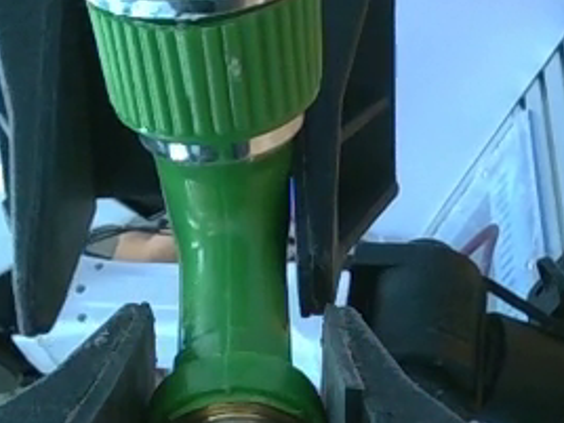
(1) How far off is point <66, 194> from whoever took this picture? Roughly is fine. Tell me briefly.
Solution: Roughly 17 cm.
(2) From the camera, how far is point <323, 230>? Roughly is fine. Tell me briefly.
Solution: Around 16 cm.
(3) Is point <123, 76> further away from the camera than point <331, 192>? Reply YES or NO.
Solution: NO
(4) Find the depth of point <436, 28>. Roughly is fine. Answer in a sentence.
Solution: I'd say 72 cm.
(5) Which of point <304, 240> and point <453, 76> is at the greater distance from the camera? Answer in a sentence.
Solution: It's point <453, 76>.
